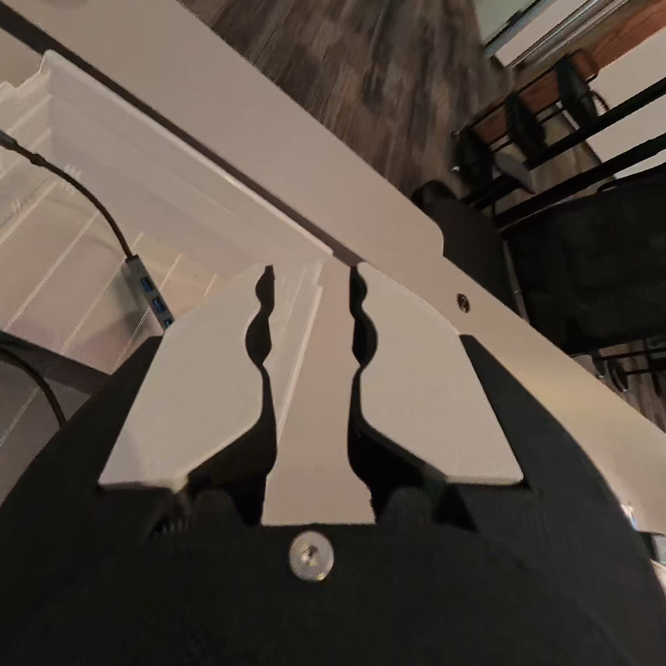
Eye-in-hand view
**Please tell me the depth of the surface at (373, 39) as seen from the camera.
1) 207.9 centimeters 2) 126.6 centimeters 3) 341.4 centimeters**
1)

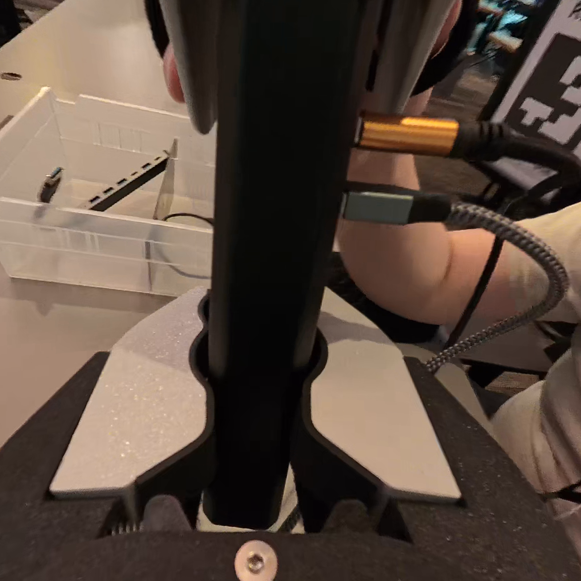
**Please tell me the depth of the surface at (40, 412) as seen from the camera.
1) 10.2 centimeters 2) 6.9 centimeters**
2)

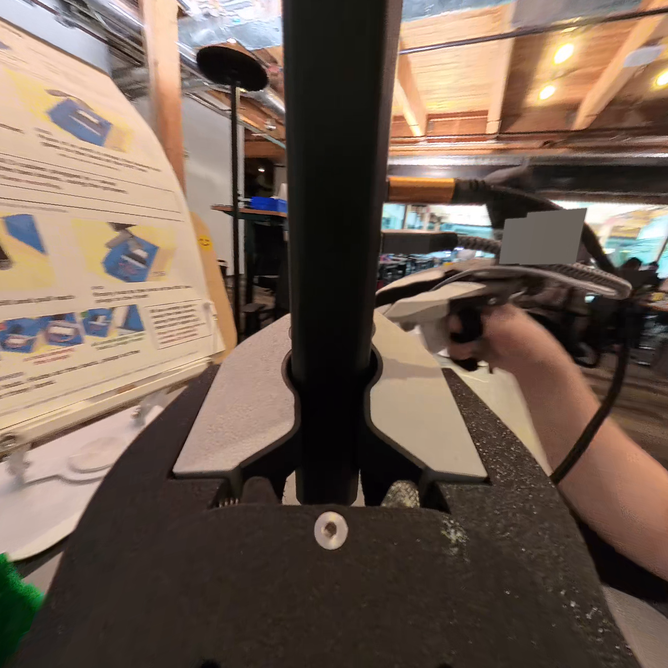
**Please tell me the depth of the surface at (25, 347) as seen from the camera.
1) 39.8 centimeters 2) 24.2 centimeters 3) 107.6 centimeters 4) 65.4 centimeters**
2)

